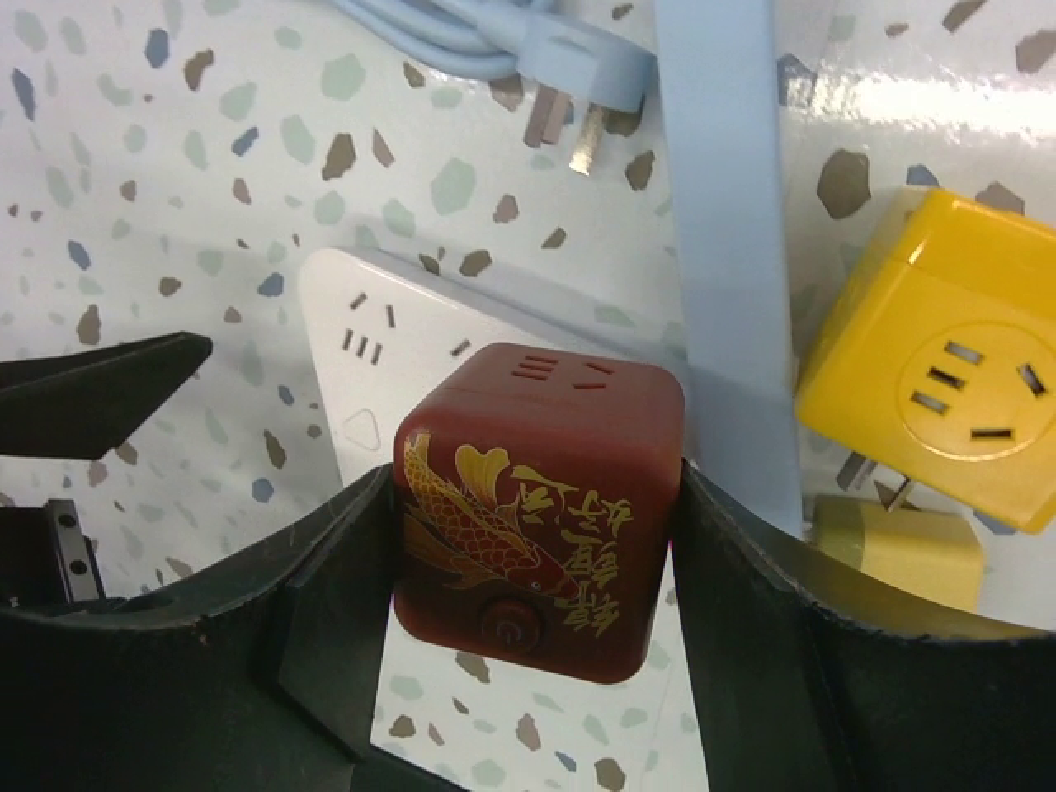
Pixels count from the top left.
Give me the range from the camera to the yellow cube adapter at (929,372).
The yellow cube adapter at (929,372) appears at a camera distance of 5.5 inches.
Teleop here, how wide is the dark red cube so I can set the jaws?
In reality, the dark red cube is 2.1 inches wide.
What distance is there between the yellow cube adapter at (929,372) and the light blue power strip at (713,42)?
Measured in 3D, the distance from the yellow cube adapter at (929,372) to the light blue power strip at (713,42) is 3.6 inches.
